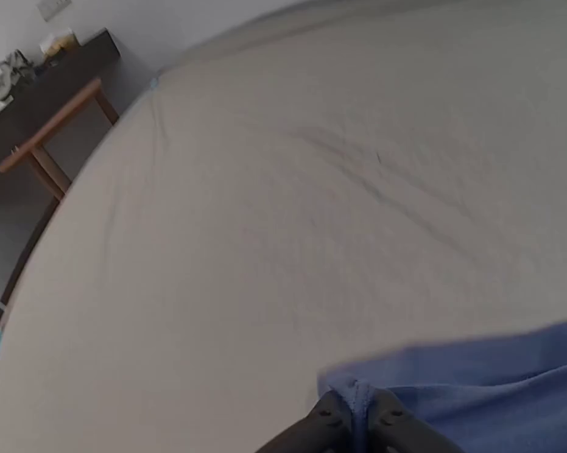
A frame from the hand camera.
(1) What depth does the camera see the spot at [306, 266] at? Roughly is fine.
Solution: 12 inches
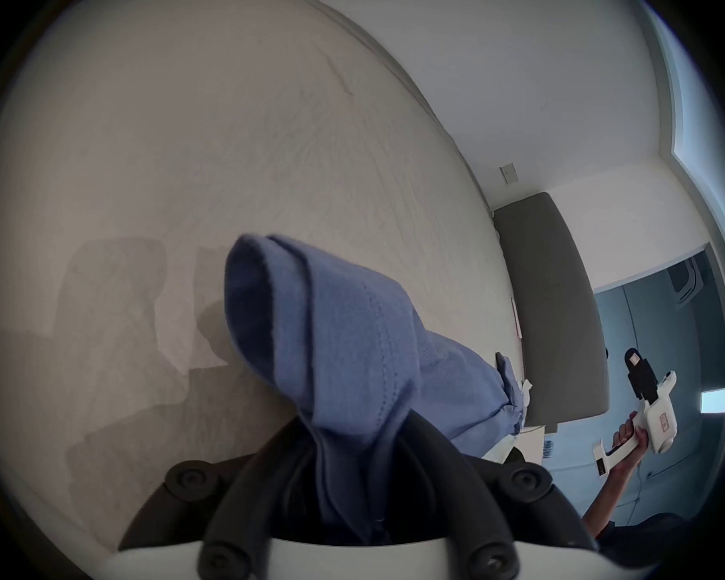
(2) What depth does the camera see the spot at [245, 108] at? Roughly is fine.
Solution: 4 inches
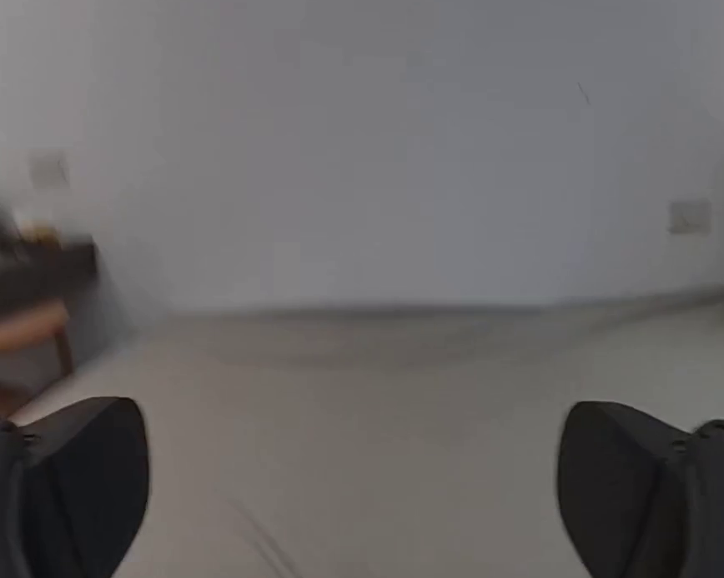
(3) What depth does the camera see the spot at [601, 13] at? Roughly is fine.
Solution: 47 inches
